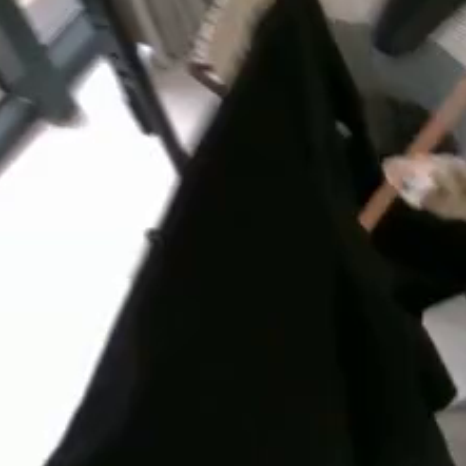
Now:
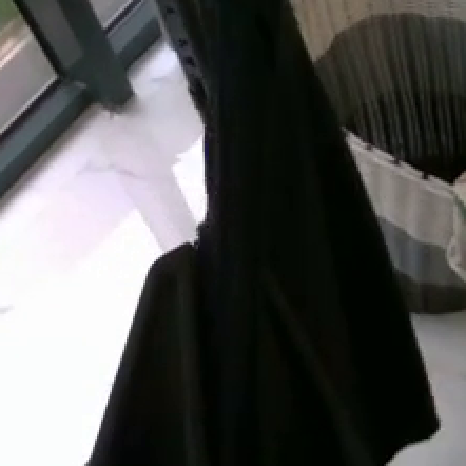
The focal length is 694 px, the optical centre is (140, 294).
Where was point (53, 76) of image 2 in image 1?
out of view
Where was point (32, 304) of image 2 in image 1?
out of view
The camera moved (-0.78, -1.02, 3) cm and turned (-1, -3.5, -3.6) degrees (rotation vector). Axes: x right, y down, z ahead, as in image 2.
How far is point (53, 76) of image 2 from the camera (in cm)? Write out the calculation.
Match in image 1: out of view, so can't triangulate
Estimated depth ≈ 162.5 cm
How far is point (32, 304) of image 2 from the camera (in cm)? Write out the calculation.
Match in image 1: out of view, so can't triangulate
Estimated depth ≈ 140.3 cm
